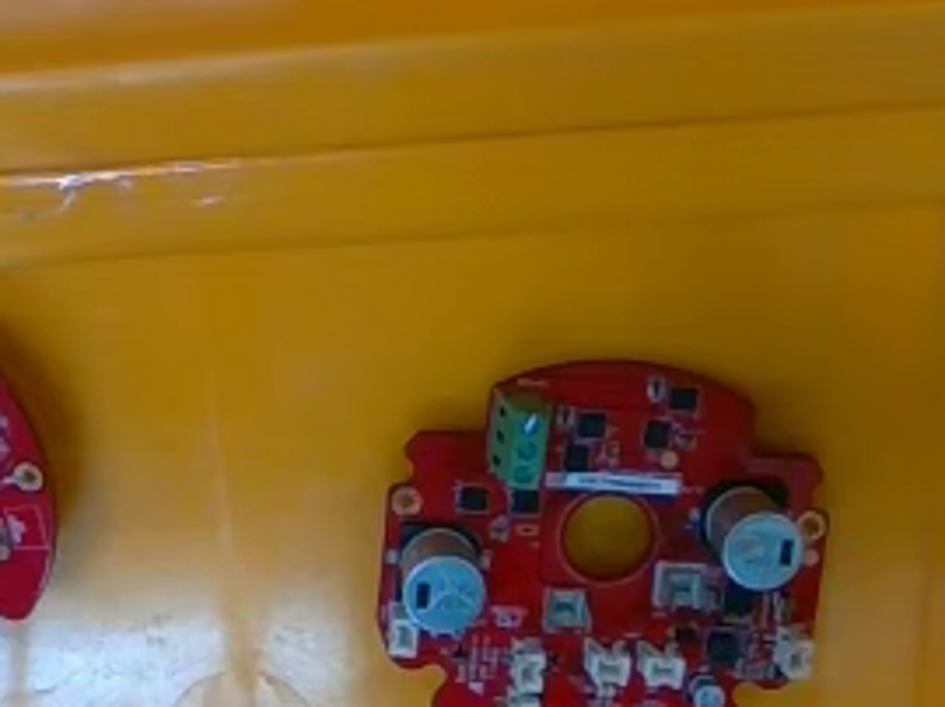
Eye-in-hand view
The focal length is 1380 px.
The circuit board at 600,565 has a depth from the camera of twenty-nine centimetres.
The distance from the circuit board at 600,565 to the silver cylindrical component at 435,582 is four centimetres.
